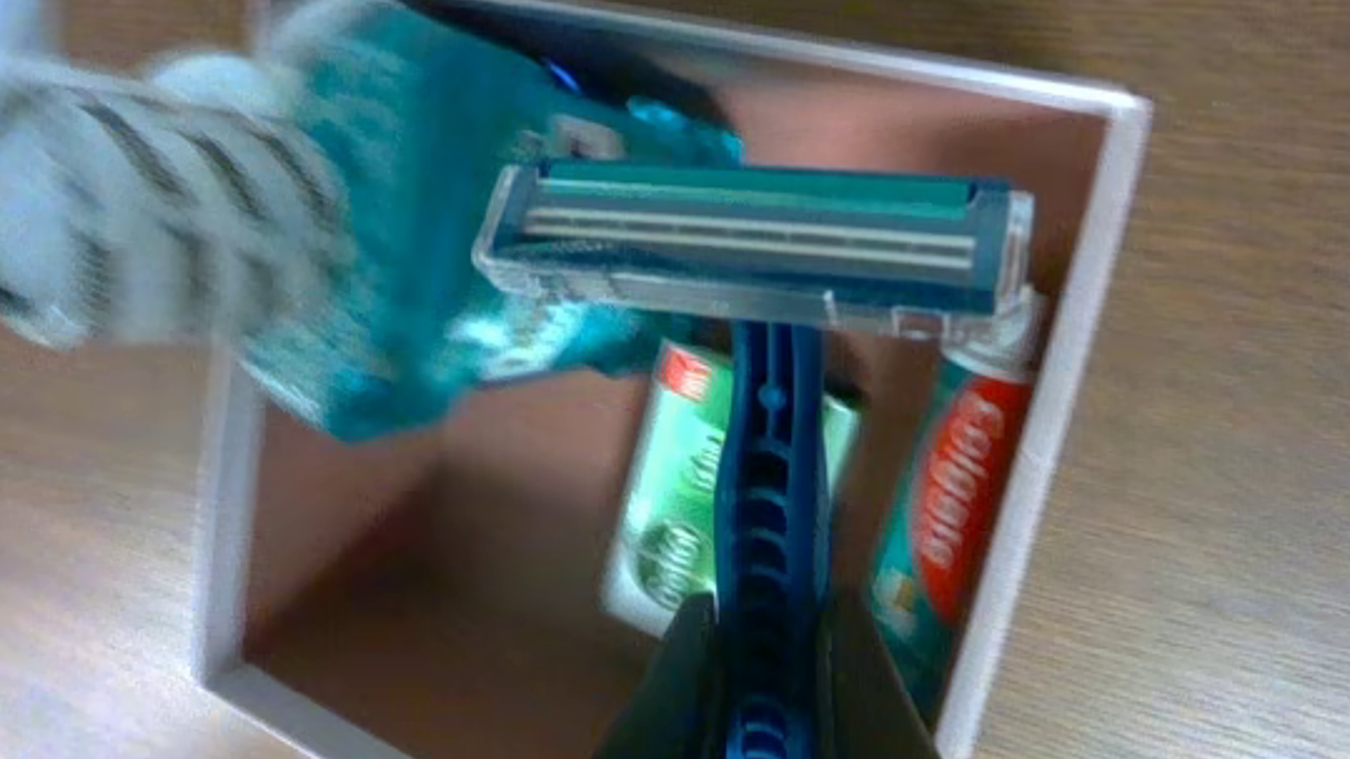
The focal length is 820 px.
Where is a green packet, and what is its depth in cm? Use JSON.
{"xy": [659, 562], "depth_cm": 24.0}
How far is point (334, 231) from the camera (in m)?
0.118
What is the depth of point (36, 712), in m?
0.401
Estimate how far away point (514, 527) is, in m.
0.285
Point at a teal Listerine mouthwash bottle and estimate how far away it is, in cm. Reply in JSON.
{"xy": [241, 201], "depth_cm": 10.4}
